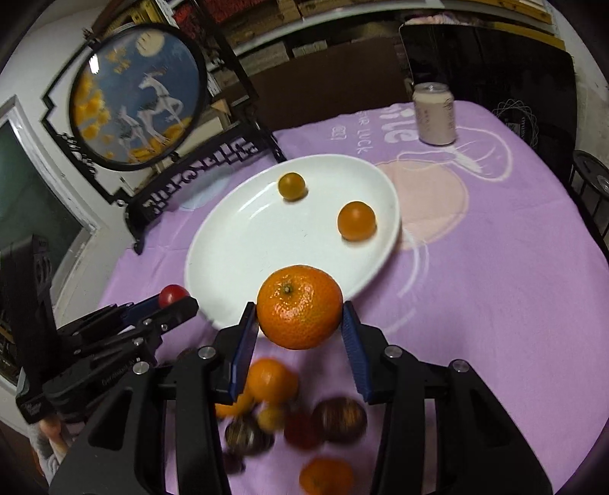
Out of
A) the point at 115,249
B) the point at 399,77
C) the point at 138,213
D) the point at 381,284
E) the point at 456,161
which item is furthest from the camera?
the point at 115,249

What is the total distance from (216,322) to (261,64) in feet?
3.700

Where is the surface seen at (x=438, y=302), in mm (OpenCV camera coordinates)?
(112, 44, 165)

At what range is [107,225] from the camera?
99.1 centimetres

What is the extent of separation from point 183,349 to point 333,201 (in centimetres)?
25.3

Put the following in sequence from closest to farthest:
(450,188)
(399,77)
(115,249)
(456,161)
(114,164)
(450,188) → (456,161) → (114,164) → (399,77) → (115,249)

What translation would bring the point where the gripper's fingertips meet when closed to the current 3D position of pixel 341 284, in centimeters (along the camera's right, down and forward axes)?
(3.4, -0.5, 7.4)

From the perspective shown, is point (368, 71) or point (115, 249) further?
point (115, 249)

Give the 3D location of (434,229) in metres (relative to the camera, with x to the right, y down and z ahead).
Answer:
(0.133, -0.020, 0.208)

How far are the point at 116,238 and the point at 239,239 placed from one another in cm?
123.4

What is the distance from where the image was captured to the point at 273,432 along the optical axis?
138mm

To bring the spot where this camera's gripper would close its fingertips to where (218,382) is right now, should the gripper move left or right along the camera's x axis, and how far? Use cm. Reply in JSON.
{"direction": "left", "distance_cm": 2.8}

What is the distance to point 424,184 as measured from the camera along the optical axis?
24.9 cm

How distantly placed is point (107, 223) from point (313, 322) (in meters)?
1.432

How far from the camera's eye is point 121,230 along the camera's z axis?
3.520 ft

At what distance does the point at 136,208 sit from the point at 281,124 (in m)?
0.838

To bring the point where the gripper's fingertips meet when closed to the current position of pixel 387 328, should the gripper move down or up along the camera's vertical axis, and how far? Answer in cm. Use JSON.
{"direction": "down", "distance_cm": 2.8}

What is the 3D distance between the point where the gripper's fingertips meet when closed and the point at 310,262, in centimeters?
11.2

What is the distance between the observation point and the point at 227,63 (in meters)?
0.299

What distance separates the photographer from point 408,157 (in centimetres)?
29.5

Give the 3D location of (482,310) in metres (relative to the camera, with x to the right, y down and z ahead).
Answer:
(0.145, 0.049, 0.141)

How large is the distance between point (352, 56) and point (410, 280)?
97.0cm

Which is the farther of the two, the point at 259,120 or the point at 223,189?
the point at 223,189

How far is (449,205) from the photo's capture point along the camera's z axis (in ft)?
0.706

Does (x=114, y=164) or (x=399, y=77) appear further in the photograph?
(x=399, y=77)

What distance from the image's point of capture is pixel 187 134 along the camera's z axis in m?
0.376

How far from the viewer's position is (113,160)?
1.114 ft
